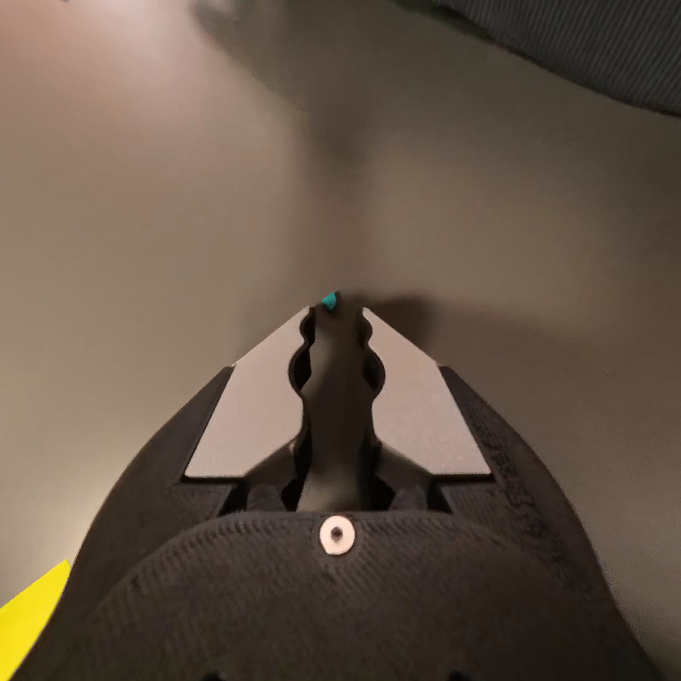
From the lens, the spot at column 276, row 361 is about 97 mm away.
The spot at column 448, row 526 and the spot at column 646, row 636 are 149 mm apart.
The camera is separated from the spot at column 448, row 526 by 51 mm.
